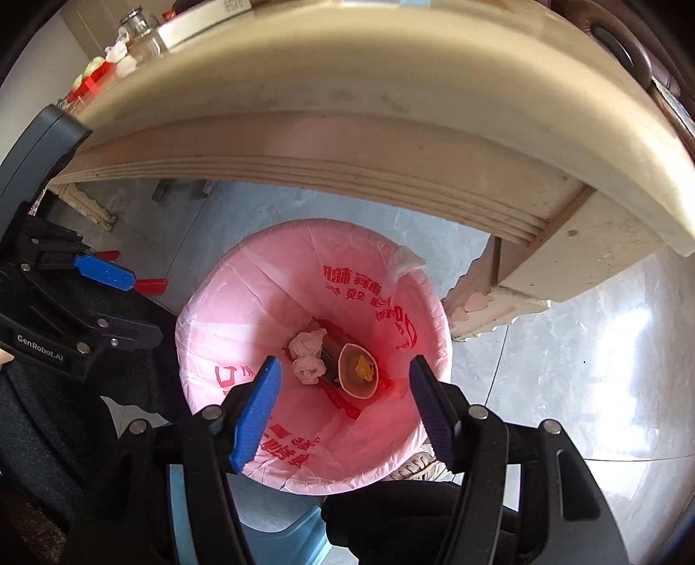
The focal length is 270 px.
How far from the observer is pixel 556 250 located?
0.390ft

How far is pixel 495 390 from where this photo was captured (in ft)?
1.413

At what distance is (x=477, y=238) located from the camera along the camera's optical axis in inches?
20.55

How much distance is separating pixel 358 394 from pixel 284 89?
0.387m

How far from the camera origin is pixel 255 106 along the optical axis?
8.6 centimetres

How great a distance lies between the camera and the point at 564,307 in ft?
1.468

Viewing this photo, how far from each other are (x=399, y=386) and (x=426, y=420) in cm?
24.7

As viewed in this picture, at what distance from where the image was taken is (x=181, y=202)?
67.7cm

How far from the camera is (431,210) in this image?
0.151 m

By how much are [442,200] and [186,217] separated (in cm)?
74.7

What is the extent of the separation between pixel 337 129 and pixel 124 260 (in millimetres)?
916

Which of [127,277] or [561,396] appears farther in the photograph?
[561,396]

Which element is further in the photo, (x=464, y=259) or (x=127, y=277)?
(x=464, y=259)

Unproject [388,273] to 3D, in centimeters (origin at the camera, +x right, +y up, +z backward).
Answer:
(4.2, 1.8, -24.9)

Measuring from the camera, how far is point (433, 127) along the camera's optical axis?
0.265 feet

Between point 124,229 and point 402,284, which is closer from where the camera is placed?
point 402,284

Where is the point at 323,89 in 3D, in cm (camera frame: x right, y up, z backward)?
(-0.7, 7.0, -7.2)
